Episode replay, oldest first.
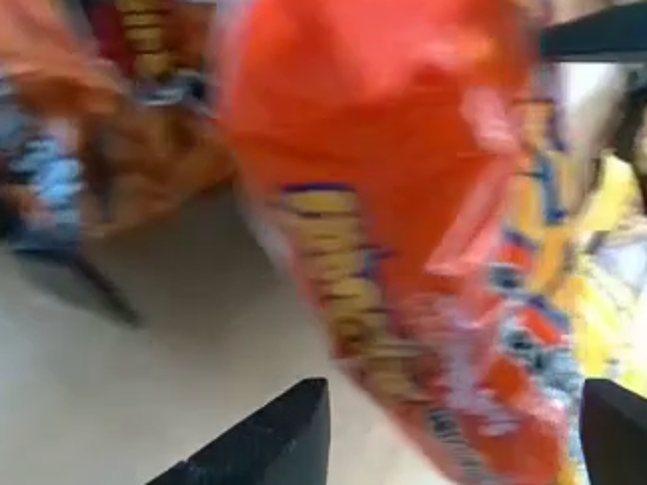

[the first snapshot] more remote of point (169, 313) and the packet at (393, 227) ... Point (169, 313).
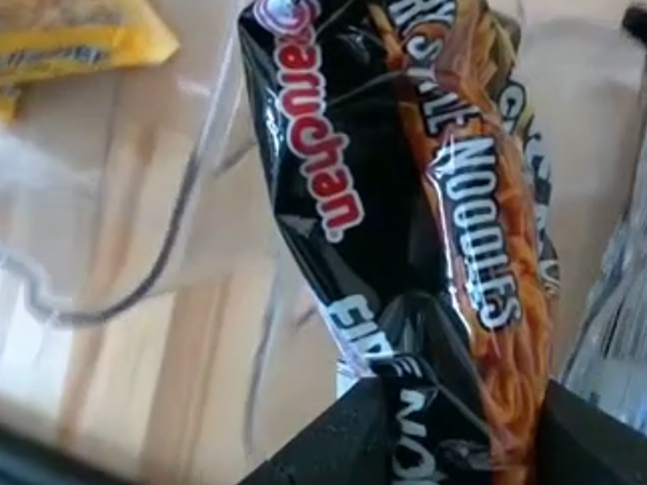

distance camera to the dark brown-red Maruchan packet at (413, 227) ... 94mm.
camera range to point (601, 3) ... 219mm.
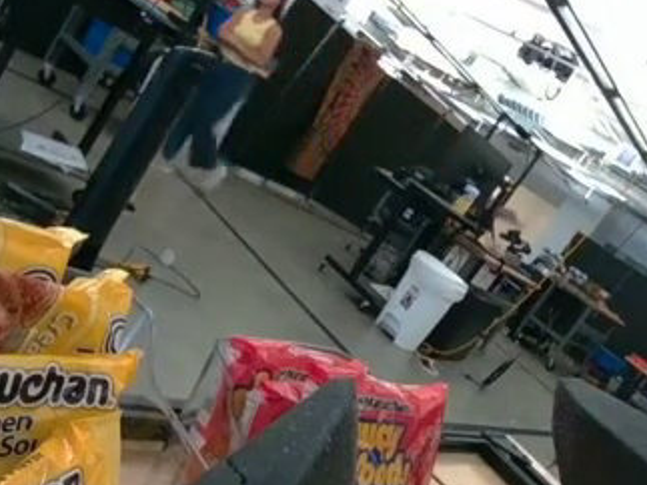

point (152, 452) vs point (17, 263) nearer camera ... Point (17, 263).
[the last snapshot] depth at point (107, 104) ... 3655mm.
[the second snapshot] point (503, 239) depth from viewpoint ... 91mm.
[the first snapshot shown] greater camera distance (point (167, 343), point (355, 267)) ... Point (167, 343).
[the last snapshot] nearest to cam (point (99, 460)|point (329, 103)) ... Point (99, 460).
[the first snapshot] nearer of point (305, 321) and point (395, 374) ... Point (395, 374).
